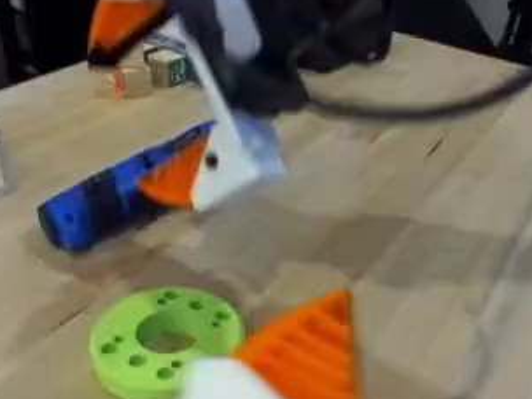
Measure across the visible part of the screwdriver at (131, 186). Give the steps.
Real size ≈ 4.9 cm
Edges: (119, 161), (148, 221)
Size in the image = √((148 − 119)² + (221 − 161)²) = 67 px
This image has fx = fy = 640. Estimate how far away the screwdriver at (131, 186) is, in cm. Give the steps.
Distance = focal length × real size / size in the image = 640 × 4.9 / 67 = 46.8 cm
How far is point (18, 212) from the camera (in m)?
0.488
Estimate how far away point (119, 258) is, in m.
0.458
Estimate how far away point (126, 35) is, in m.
0.405
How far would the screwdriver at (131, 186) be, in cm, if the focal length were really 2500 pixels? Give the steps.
Distance = focal length × real size / size in the image = 2500 × 4.9 / 67 = 182.8 cm
